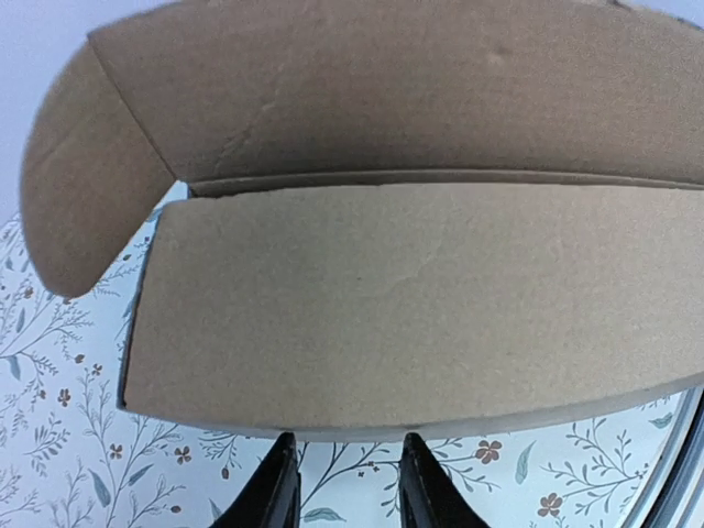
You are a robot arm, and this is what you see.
The camera is separated from the surface at (140, 460) by 23cm.
In camera coordinates, the surface at (354, 359) has a depth of 8cm.
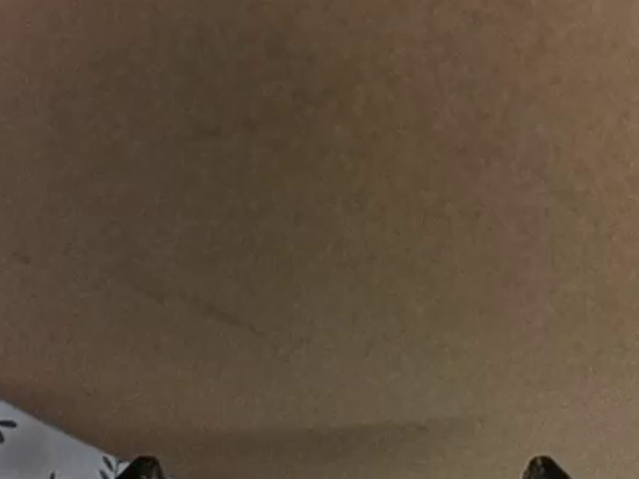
The camera is separated from the surface at (180, 245) by 10cm.
In camera coordinates, the surface at (260, 431) has a depth of 14cm.
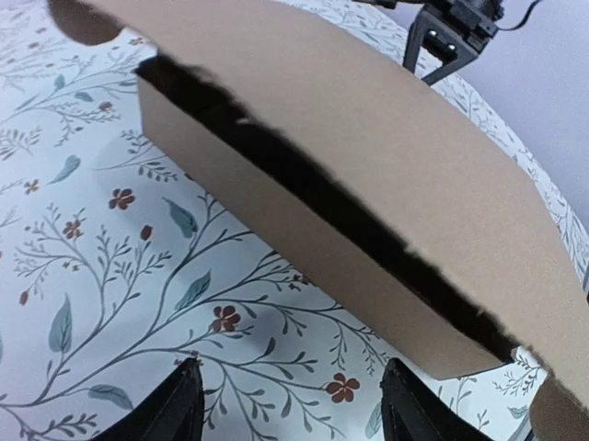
The camera is separated from the surface at (23, 141) by 17cm.
In camera coordinates, the surface at (49, 67) has a depth of 21cm.
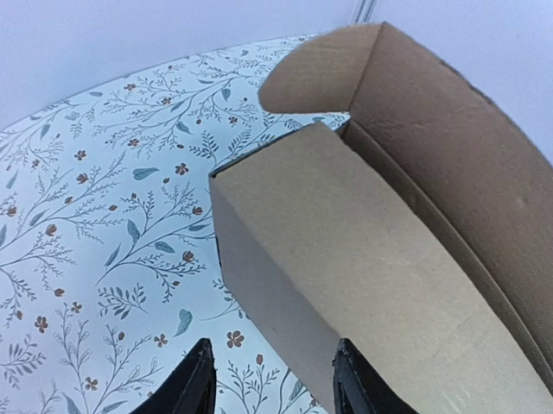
The camera is separated from the surface at (71, 61) by 33cm.
In camera coordinates, the surface at (367, 204) has a depth of 12cm.
